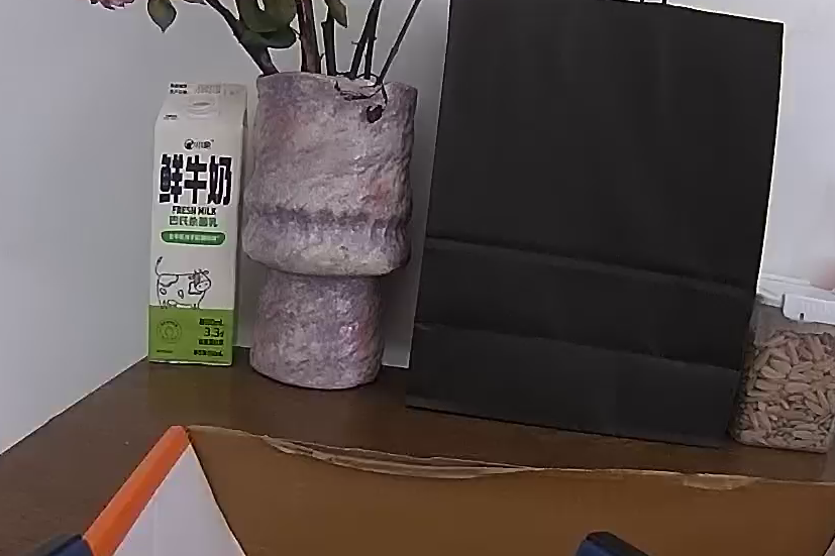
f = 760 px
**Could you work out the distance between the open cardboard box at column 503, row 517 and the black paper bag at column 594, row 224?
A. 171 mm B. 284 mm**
B

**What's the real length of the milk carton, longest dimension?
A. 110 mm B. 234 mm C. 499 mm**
B

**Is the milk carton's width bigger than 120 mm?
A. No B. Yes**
A

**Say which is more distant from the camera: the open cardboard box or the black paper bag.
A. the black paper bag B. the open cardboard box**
A

